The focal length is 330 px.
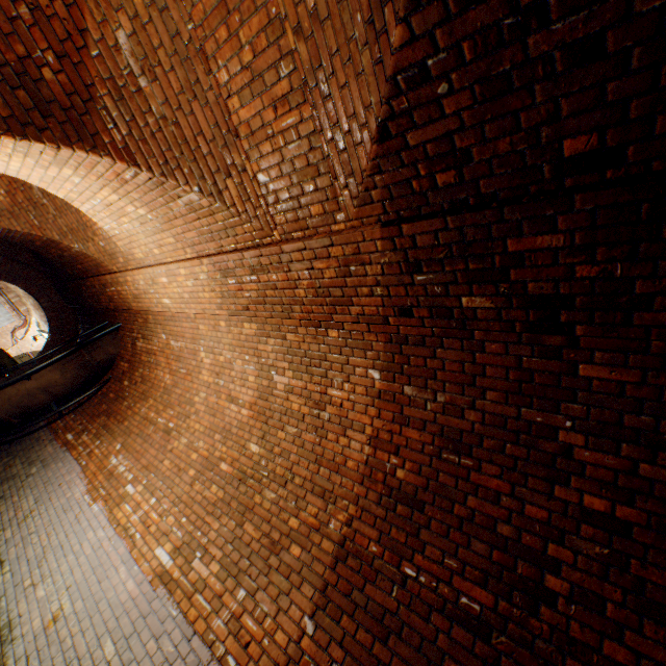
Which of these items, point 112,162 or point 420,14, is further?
point 112,162

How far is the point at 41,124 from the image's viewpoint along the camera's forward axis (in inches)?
114

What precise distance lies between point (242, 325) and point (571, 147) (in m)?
3.86

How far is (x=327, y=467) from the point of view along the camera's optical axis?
3.47m

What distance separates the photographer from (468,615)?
2.29 m

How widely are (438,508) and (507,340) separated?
1453 mm

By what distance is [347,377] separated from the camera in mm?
3428

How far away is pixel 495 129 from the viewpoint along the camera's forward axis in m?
1.63

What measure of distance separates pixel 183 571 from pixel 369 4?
485 cm

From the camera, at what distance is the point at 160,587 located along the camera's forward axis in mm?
3500

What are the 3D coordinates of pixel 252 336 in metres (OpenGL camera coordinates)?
(-1.08, -0.05, -4.46)

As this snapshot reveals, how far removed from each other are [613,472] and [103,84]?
15.6 feet

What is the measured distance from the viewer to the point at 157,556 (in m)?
3.83

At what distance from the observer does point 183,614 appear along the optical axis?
318cm

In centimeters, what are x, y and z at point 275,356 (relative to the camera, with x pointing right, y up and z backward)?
(-73, -29, -420)

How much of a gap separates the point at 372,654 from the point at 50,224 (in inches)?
322

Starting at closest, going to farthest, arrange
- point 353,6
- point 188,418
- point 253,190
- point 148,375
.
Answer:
point 353,6, point 253,190, point 188,418, point 148,375

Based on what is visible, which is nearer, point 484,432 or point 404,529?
point 484,432

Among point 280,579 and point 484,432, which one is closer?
point 484,432

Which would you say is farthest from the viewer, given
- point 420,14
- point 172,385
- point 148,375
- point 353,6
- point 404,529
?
point 148,375

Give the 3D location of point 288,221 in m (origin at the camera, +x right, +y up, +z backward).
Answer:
(-0.39, 1.00, -2.97)

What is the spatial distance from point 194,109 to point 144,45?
0.55 meters

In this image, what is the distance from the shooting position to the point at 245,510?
12.5 feet
